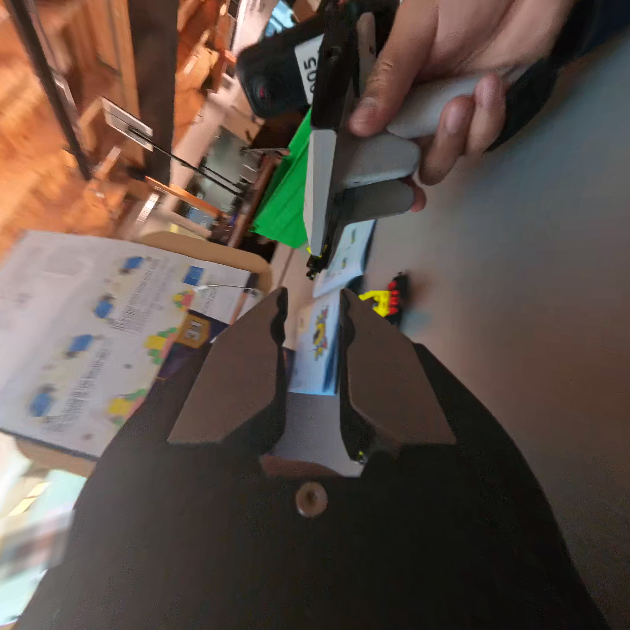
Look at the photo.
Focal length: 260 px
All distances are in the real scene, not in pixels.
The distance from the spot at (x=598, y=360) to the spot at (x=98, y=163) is 673.1 cm.
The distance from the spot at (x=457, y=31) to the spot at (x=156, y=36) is 547.3 cm.
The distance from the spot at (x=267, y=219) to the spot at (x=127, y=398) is 35.1 cm.
